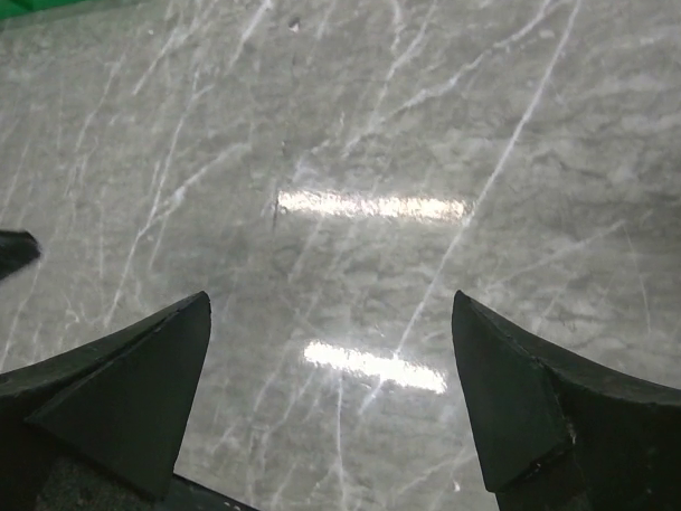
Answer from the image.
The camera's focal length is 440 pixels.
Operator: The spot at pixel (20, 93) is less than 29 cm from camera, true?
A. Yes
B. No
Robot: B
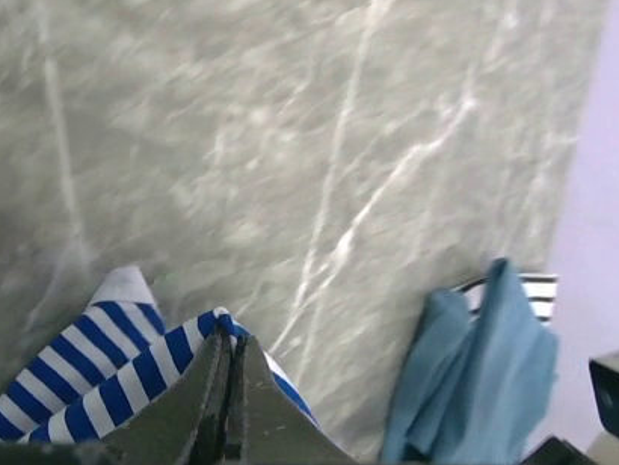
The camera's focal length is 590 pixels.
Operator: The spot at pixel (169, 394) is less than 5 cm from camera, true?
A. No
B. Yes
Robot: A
